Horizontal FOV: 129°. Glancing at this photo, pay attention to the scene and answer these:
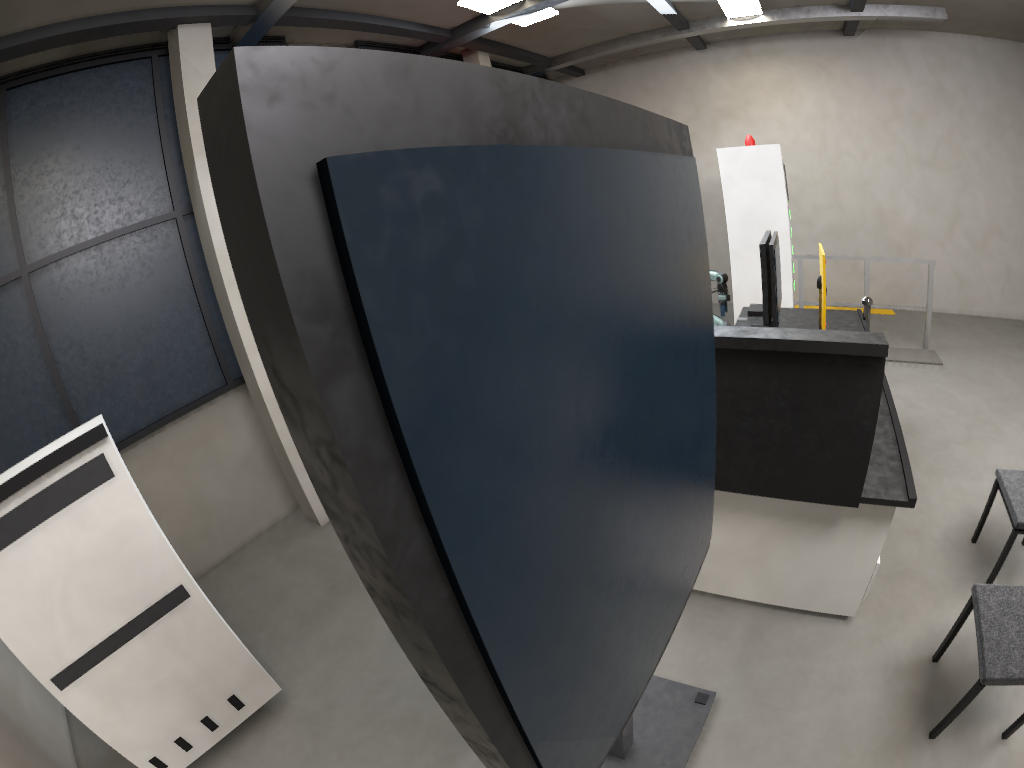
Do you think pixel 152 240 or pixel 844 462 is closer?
pixel 844 462

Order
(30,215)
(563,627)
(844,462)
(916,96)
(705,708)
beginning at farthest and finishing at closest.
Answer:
(916,96), (30,215), (705,708), (844,462), (563,627)

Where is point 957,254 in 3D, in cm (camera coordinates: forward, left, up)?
(395.8, -613.7, 178.4)

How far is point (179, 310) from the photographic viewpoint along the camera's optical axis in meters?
2.594

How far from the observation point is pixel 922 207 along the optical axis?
13.333 feet

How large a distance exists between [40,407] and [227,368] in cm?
146.8

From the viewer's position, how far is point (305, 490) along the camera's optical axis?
3120 mm

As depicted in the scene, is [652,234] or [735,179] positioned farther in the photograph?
[735,179]

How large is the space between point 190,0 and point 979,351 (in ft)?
25.968

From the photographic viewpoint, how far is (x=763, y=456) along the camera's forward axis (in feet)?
4.772

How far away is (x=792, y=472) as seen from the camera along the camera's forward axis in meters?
1.406

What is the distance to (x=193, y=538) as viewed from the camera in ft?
9.061

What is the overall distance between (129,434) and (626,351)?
10.787 ft

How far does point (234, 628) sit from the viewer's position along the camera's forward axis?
7.436ft

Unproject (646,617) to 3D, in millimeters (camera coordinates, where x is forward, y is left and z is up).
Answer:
(782, -261, -454)

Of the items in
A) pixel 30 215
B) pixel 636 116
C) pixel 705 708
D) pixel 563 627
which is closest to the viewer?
pixel 563 627

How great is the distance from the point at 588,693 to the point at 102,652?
6.208 ft

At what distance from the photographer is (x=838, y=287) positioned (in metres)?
5.304

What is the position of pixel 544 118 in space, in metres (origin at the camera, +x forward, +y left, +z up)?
(0.410, -0.033, 0.270)

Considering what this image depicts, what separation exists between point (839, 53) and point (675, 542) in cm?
687.8

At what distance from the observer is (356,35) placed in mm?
3275

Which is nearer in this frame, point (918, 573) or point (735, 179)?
point (918, 573)

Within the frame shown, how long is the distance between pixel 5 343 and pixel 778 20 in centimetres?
760.1
